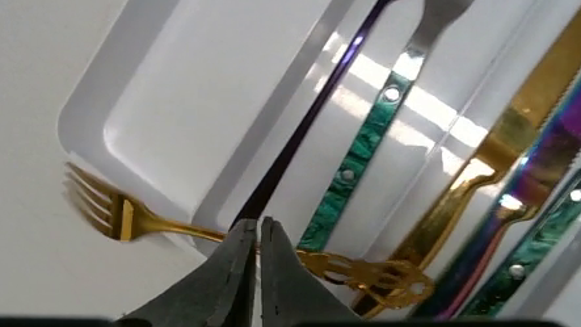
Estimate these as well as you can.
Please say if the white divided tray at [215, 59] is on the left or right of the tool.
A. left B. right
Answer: A. left
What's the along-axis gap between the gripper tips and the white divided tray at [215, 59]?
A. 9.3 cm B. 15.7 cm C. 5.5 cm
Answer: B. 15.7 cm
